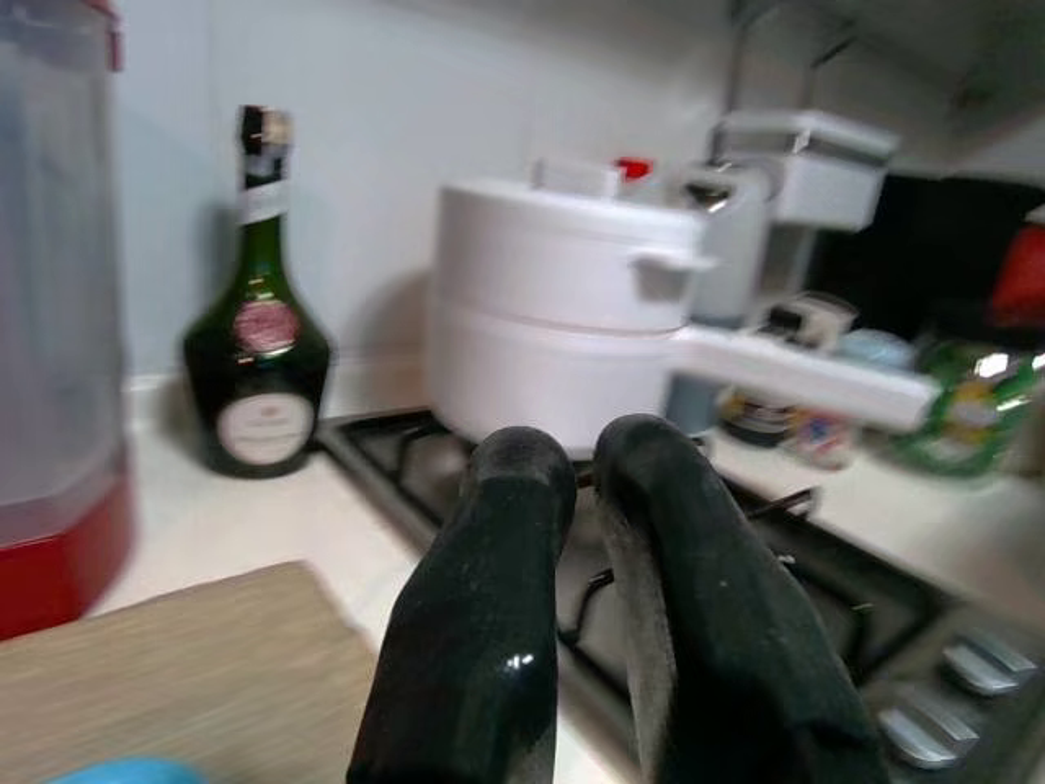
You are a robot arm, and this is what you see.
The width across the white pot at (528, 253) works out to 3.2 inches.
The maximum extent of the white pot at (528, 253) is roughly 7.0 inches.
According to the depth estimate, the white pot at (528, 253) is 16.3 inches from the camera.
